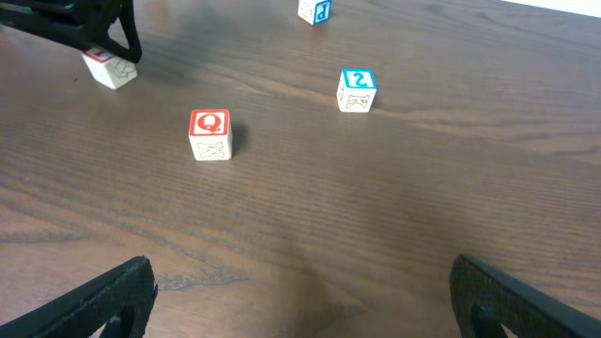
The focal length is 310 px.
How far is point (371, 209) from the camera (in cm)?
24.1
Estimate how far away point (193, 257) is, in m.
0.207
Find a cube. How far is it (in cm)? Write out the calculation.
Position in the image: (209, 135)
Endpoints: (210, 109), (210, 160)
Span in the image = 160 - 109 = 51 px
Real span ≈ 4.1 cm
Depth = focal length * real span / span in the image = 310 * 4.1 / 51 = 24.9 cm
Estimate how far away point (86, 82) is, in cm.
30.2
